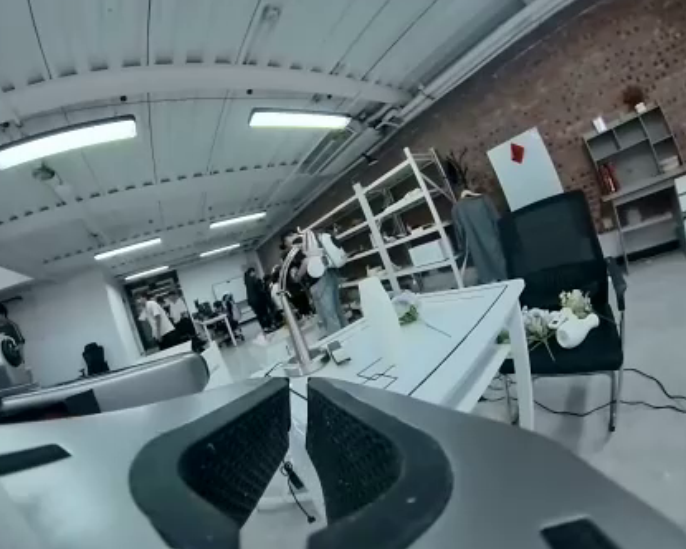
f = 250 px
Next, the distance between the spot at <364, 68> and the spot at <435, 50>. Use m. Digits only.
0.90
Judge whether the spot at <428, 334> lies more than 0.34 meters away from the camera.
yes
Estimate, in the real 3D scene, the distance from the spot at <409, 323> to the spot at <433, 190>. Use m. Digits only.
2.58
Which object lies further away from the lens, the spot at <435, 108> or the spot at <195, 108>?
spot at <435, 108>
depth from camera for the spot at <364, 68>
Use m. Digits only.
2.24
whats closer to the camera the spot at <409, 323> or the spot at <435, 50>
spot at <409, 323>
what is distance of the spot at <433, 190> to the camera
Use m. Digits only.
2.95
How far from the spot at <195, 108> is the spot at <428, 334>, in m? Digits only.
2.60
